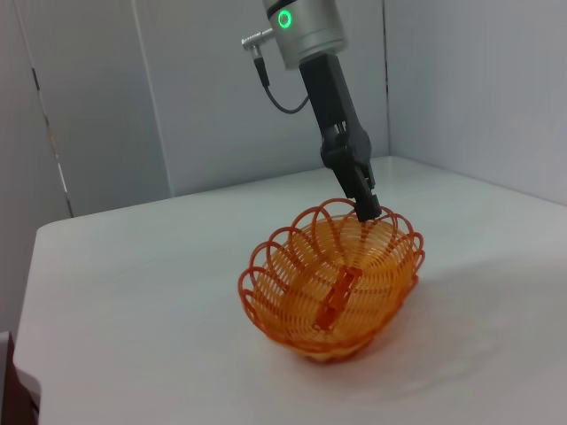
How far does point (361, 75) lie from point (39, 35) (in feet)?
1.938

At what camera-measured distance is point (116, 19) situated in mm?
1016

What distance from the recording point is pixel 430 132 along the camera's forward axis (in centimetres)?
83.3

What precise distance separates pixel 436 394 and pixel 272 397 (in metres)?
0.102

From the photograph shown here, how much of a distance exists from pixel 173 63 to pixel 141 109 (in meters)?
0.304

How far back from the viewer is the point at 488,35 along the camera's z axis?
672 millimetres

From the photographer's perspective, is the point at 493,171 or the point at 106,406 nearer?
the point at 106,406

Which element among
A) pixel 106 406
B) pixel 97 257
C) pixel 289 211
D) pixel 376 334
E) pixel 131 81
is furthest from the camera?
pixel 131 81

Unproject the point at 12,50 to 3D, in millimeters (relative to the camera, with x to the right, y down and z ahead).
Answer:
(-506, -303, 994)

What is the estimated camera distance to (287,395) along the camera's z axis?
345mm

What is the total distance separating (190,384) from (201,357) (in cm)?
3.2

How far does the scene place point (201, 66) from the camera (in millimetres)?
814

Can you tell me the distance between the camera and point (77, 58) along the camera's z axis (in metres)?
1.019

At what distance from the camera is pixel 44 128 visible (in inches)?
41.48

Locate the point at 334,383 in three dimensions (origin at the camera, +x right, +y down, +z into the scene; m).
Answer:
(0.030, 0.111, 0.352)

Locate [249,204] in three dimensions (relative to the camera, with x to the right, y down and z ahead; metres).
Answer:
(-0.056, -0.014, 0.760)

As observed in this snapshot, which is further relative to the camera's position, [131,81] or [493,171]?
[131,81]

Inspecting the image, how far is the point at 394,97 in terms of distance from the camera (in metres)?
0.904

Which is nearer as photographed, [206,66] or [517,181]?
[517,181]

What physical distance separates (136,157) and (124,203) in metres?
0.104

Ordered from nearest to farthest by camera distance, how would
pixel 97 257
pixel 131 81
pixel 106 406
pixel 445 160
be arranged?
pixel 106 406 → pixel 97 257 → pixel 445 160 → pixel 131 81

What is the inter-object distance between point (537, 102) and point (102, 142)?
80.5 cm

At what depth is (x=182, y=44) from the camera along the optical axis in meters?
0.797
